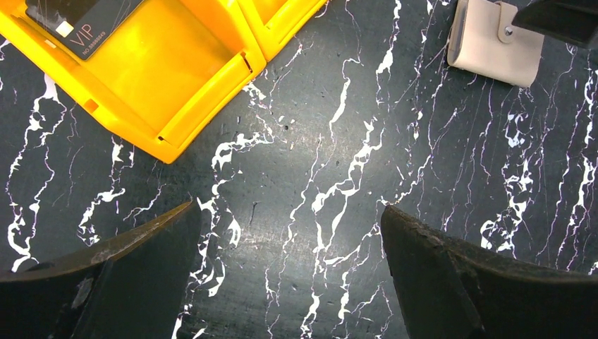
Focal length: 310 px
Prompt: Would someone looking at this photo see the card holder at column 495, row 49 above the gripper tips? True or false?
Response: True.

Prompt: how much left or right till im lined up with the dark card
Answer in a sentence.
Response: The lateral offset of the dark card from the gripper fingertips is 17 cm left.

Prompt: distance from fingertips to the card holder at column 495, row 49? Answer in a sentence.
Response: Right now, the card holder at column 495, row 49 is 32 cm from the gripper tips.

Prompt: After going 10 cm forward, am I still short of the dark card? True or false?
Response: true

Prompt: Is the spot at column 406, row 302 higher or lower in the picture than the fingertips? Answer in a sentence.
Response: In the picture, the spot at column 406, row 302 appears lower than the fingertips.

